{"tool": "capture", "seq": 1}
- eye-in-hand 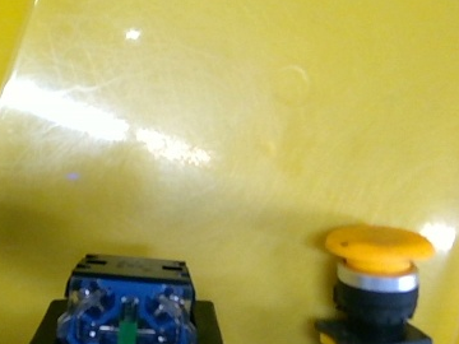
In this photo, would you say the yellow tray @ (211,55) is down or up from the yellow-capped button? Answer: Up.
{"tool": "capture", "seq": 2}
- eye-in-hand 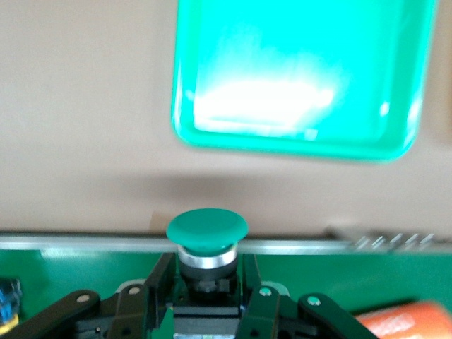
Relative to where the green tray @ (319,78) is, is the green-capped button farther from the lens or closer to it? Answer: Closer.
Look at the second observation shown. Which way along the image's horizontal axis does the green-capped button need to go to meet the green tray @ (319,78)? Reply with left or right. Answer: Right.
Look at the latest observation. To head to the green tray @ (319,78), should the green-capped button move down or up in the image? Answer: Up.
